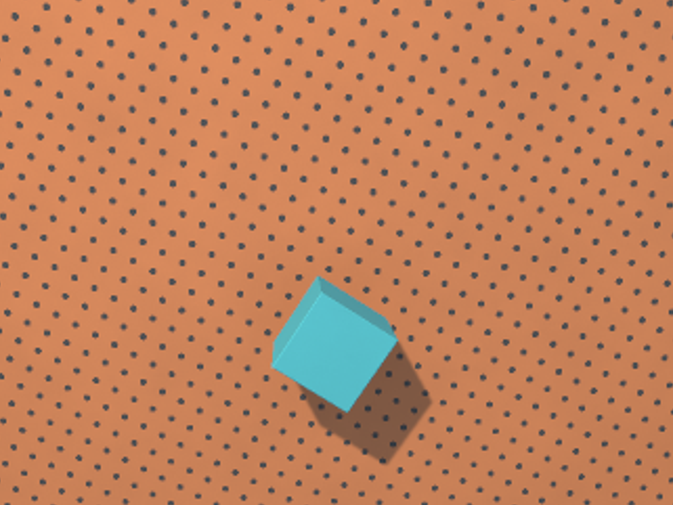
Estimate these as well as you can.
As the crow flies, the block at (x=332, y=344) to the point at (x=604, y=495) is 0.173 m.
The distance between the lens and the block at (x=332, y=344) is 0.281 m.
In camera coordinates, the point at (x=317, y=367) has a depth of 0.283 m.
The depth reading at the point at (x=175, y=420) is 0.322 m.
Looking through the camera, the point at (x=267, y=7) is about 0.296 m away.
